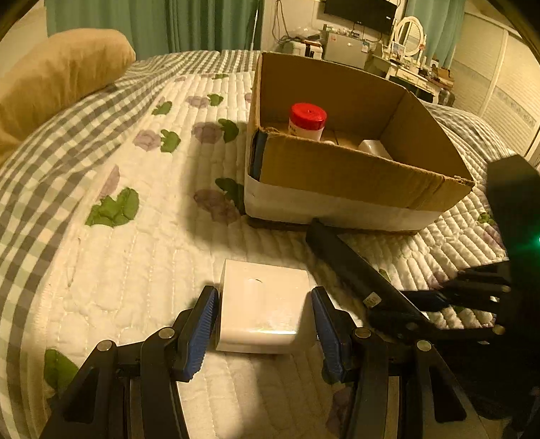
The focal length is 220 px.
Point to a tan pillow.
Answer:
(47, 85)

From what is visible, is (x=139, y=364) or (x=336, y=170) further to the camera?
(x=336, y=170)

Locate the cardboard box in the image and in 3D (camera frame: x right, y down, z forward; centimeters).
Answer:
(347, 177), at (5.2, -2.9, 14.0)

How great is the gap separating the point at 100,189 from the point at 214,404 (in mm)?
145

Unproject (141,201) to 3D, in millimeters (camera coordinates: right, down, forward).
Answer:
(-91, -14, 136)

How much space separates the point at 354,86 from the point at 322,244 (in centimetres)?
22.7

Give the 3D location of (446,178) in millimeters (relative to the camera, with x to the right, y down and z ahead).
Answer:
(146, -38, 135)

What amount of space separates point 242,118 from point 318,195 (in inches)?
8.00

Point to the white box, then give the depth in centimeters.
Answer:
(263,308), 10.4 centimeters

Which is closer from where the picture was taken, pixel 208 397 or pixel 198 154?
pixel 208 397

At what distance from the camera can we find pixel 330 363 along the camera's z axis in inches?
2.82

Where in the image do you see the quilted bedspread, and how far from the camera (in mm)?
[137,262], 108 mm

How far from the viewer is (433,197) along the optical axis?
157 millimetres

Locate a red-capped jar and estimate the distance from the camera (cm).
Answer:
(306,120), 19.1 cm

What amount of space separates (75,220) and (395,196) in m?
0.224

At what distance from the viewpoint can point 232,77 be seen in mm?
389

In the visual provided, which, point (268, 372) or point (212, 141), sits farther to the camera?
point (212, 141)

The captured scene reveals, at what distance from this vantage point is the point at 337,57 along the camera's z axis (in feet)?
4.864

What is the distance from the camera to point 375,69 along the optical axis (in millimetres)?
1632

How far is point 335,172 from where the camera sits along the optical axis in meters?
0.137

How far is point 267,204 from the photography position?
16.7cm

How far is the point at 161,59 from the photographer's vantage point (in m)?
0.437
